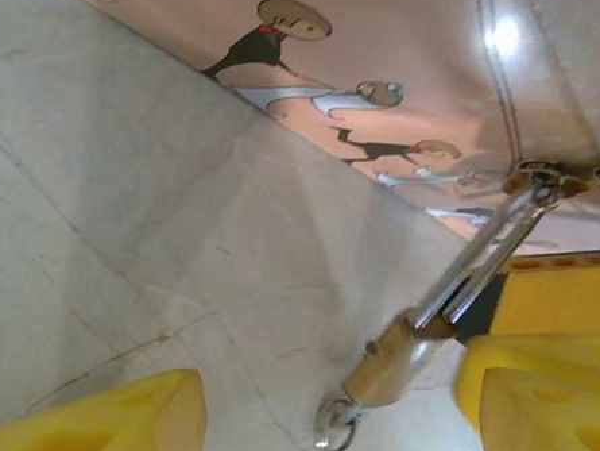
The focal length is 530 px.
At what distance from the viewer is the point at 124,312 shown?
0.103 m

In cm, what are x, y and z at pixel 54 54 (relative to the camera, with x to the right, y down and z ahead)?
(-4.2, -2.9, 9.2)

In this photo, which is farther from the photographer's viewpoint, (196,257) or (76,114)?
(196,257)

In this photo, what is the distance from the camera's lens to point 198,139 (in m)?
0.116

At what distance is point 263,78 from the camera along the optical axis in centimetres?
11.2

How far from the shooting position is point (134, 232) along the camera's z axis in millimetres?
104

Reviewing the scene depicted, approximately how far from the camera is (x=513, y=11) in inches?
2.88

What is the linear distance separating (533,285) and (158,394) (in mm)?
115

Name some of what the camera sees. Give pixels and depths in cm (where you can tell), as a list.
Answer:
- small brass padlock (399,367): 13.6 cm
- small metal ring (336,428)

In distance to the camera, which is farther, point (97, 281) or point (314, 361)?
point (314, 361)

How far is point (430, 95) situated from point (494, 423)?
0.201 feet

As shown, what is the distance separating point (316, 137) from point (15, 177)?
7.5 cm

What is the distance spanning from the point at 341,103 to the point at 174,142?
0.037 m

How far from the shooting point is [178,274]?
4.41 inches

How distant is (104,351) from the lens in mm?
100

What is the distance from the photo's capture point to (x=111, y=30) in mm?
100

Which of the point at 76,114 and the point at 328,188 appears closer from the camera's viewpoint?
the point at 76,114

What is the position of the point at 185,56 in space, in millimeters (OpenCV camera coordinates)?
(-23, -35, 109)
